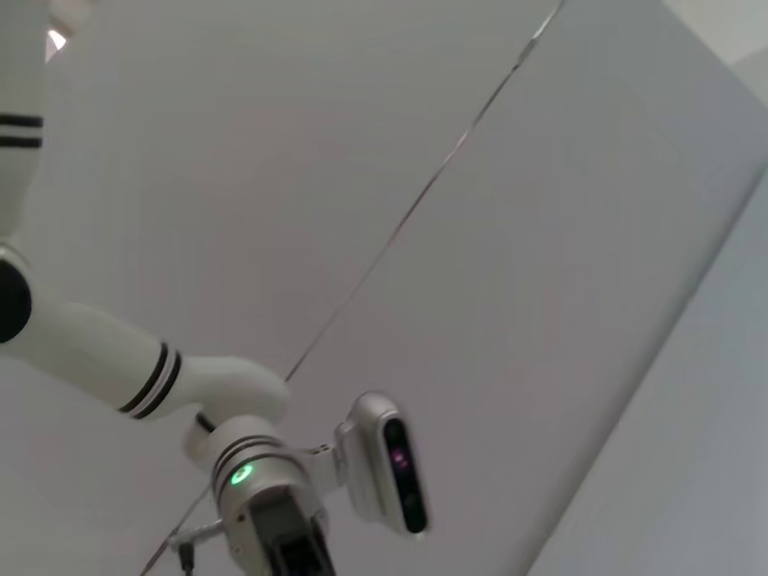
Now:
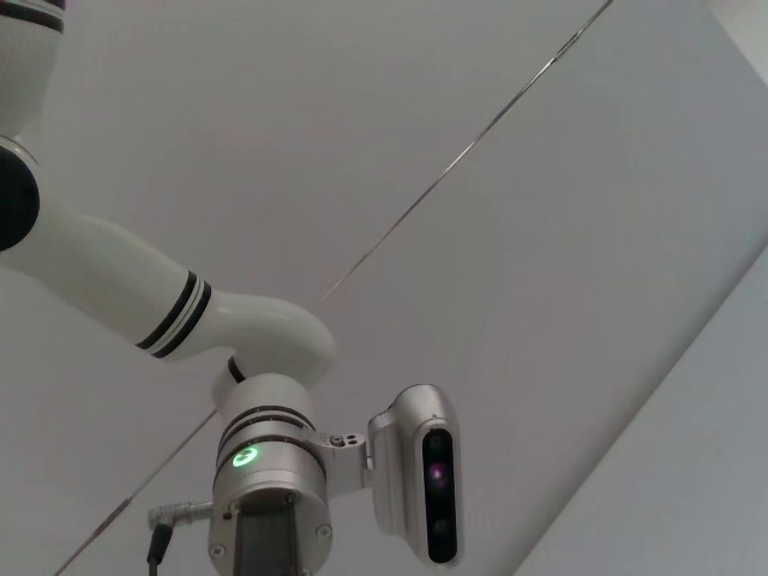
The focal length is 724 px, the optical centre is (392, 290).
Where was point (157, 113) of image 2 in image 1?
[158, 171]
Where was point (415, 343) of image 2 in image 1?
[423, 352]
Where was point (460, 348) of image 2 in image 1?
[465, 351]
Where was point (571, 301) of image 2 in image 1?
[564, 293]
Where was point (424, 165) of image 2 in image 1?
[411, 184]
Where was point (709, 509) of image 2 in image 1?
[709, 477]
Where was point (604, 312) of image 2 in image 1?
[596, 299]
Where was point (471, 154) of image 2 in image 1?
[453, 168]
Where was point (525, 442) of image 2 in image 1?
[535, 429]
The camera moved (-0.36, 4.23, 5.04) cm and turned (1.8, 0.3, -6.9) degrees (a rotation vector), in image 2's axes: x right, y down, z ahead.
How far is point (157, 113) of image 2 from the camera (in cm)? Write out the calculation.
Same point in image 1: (158, 171)
Lens distortion: small
Without the rotation = (158, 171) rotated by (-1.8, -0.3, 6.9) degrees = (170, 167)
Shift in y = 167 - 113 = 54 px
Pixels from centre = 167 - 290 = -123 px
Depth = (focal length * move down - pixels from centre * move ahead) / shift = (724 * 4.23 - (-123) * 5.04) / 54 = (3062.52 - (-619.92)) / 54 = 3682.44 / 54 = 68.2 cm
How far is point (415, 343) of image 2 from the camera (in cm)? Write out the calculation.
Same point in image 1: (423, 352)
Lens distortion: small
Without the rotation = (423, 352) rotated by (-1.8, -0.3, 6.9) degrees = (410, 378)
Shift in y = 378 - 343 = 35 px
Pixels from centre = 378 - 290 = 88 px
Depth = (focal length * move down - pixels from centre * move ahead) / shift = (724 * 4.23 - 88 * 5.04) / 35 = (3062.52 - 443.52) / 35 = 2619 / 35 = 74.8 cm
